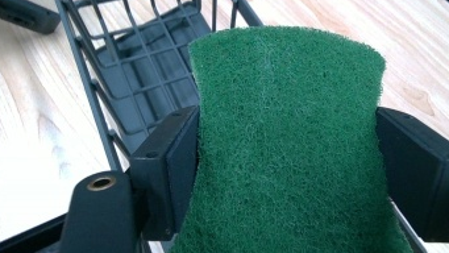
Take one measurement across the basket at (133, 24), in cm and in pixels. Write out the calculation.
Actual span: about 9.4 cm
Edges: (78, 66), (250, 8)
Apparent span = sqrt((250 - 78)^2 + (66 - 8)^2) = 182 px
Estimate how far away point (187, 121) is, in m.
0.09
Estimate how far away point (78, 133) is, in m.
0.21
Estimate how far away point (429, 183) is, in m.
0.07
